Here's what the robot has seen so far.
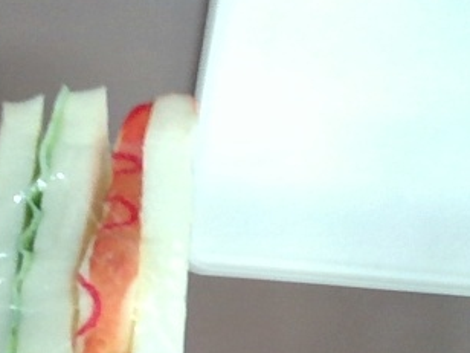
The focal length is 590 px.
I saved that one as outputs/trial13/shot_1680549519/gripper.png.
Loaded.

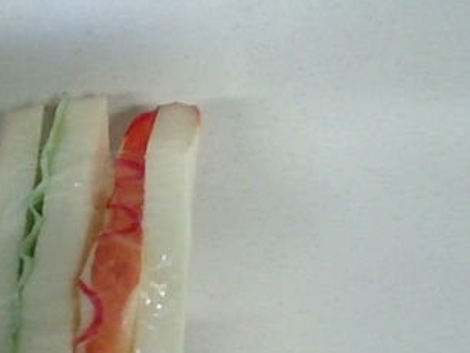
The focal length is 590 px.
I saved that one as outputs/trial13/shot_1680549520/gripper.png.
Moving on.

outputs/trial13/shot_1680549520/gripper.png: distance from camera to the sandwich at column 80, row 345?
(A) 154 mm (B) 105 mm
B
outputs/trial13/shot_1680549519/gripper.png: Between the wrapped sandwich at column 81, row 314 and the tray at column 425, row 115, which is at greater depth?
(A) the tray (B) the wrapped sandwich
A
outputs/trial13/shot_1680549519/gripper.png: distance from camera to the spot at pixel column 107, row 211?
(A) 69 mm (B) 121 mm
B
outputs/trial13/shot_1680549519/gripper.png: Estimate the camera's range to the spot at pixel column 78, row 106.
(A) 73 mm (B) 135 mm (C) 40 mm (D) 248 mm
B
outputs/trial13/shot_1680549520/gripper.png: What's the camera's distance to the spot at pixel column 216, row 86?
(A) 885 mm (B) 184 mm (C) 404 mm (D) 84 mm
B
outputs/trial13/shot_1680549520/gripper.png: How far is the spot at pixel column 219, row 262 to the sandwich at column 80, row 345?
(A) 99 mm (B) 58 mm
A
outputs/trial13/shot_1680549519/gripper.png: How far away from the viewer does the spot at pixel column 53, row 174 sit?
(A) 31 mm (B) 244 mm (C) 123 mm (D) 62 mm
C
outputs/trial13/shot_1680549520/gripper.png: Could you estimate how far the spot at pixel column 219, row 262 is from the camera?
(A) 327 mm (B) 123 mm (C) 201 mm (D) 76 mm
C
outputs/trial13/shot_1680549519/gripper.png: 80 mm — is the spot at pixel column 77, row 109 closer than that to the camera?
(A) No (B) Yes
A
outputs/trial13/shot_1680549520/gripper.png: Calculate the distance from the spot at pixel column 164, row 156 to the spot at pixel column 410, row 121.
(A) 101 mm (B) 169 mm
A
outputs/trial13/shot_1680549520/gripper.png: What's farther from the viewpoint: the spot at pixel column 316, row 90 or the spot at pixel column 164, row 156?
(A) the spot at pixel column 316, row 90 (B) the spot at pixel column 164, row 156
A
